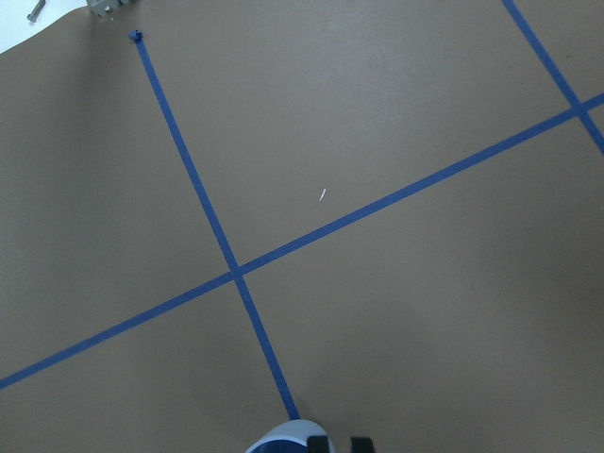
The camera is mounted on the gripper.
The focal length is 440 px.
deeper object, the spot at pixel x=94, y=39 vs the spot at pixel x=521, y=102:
The spot at pixel x=94, y=39
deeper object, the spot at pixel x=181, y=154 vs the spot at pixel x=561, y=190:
The spot at pixel x=181, y=154
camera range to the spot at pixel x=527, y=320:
0.415m
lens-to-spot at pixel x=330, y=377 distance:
0.433m
